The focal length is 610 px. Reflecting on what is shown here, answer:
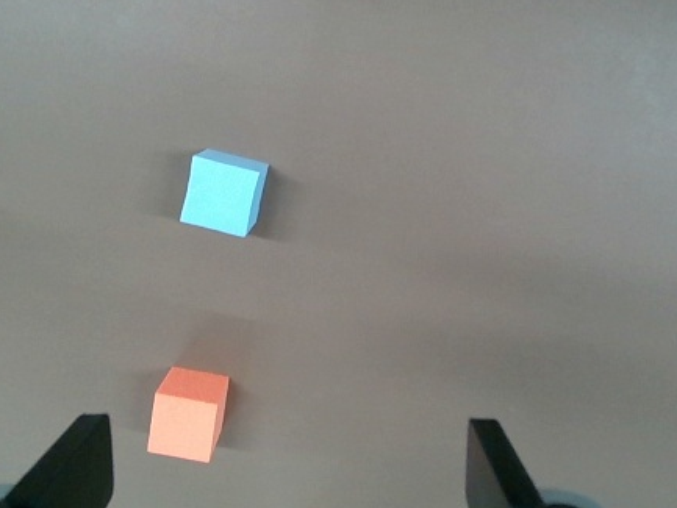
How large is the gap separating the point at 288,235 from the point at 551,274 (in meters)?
0.26

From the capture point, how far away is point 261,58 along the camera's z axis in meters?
0.55

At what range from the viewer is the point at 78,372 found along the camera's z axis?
24.95 inches

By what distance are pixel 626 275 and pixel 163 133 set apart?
1.551ft

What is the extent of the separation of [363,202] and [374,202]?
0.42 inches

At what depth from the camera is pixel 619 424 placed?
64.3cm

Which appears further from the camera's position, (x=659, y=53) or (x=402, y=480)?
(x=402, y=480)

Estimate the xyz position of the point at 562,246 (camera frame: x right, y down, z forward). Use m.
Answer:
(0.219, -0.008, 0.593)

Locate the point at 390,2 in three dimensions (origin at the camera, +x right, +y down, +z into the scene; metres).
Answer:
(0.047, -0.229, 0.535)

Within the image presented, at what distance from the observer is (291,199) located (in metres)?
0.58

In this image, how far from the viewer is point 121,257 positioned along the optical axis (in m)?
0.60

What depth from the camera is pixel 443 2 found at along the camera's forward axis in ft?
1.75

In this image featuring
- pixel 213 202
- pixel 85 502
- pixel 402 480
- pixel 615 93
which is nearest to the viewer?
pixel 85 502

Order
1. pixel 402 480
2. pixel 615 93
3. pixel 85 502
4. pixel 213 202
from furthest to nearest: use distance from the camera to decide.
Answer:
pixel 402 480
pixel 615 93
pixel 213 202
pixel 85 502

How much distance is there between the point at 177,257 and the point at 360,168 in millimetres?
201

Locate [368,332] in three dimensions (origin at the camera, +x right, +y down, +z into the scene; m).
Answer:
(0.030, 0.078, 0.619)

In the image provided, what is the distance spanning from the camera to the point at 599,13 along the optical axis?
0.54 m

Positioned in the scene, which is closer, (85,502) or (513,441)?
(85,502)

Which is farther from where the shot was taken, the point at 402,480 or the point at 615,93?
the point at 402,480

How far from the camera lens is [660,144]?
1.859 ft

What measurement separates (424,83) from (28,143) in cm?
38.1

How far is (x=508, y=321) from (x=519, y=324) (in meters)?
0.01

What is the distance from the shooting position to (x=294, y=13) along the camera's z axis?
0.54 m
